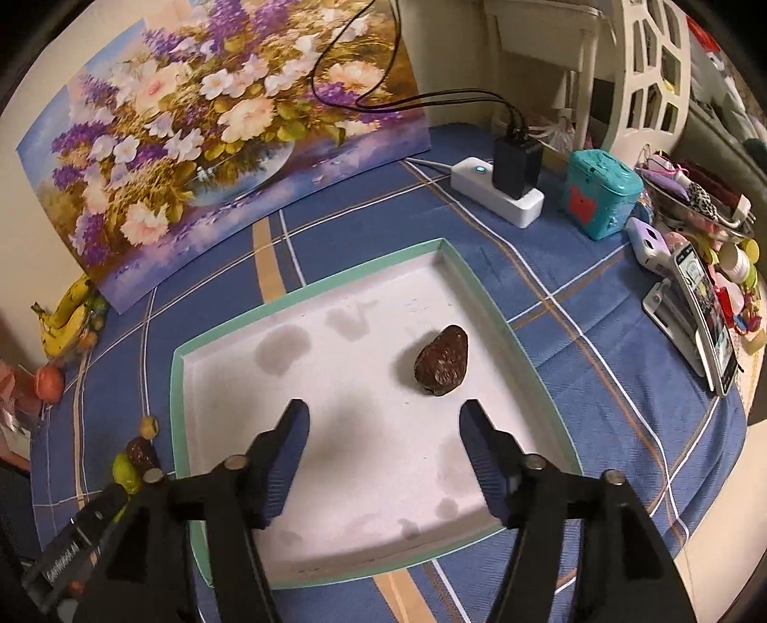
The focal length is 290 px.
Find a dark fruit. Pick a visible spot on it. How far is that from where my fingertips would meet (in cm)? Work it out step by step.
Where the fingertips would meet: at (384, 410), depth ≈ 12.9 cm
Dark fruit: at (443, 360), depth ≈ 19.6 cm
Forward = object depth - fingertip depth = 19.6 - 12.9 = 6.7 cm
Right of the fingertips ≈ 4.0 cm
Down from the fingertips ≈ -1.6 cm
Straight-line distance = √(forward² + right² + down²) = √(6.7² + 4.0² + (-1.6)²) = 8.0 cm
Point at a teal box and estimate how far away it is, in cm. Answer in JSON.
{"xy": [603, 191], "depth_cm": 21.2}
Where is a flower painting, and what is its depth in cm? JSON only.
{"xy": [195, 126], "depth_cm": 24.7}
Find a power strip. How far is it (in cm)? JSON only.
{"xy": [472, 174], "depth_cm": 30.3}
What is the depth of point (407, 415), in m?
0.210
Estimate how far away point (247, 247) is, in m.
0.342
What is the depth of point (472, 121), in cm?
44.6
